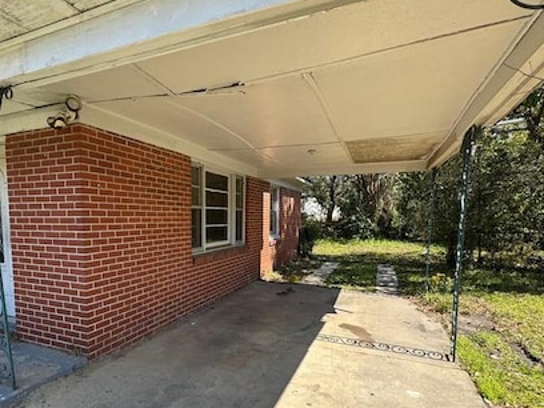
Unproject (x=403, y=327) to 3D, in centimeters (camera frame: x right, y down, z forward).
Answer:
(180, 176, 537)

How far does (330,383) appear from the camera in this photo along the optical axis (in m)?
3.41

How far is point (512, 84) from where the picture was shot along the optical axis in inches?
120

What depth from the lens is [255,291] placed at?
7.23 metres

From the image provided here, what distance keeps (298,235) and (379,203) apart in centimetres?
884

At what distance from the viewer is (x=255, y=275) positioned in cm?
828

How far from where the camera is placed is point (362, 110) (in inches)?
148

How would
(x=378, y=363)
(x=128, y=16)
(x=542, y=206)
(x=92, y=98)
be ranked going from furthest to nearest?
(x=542, y=206), (x=378, y=363), (x=92, y=98), (x=128, y=16)

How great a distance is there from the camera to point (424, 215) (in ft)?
42.2

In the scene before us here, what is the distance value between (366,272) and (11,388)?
9.34m

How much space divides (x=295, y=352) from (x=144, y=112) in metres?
3.06

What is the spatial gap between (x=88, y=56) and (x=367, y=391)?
3381mm

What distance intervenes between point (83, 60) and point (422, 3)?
178 centimetres

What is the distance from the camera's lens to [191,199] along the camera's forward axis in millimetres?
5576

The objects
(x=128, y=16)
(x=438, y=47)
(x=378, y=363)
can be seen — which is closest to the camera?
(x=128, y=16)

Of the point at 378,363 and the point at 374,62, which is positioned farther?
the point at 378,363

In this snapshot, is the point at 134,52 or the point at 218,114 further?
the point at 218,114

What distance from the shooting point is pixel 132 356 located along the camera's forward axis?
3.62 meters

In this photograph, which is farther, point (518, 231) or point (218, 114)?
point (518, 231)

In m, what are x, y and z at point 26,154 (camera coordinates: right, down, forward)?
(-2.54, -0.52, 3.55)

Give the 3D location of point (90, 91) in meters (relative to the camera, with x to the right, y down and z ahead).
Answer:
(-1.53, -0.93, 3.01)

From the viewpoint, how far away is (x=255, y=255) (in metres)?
8.31

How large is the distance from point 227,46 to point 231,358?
3014 millimetres
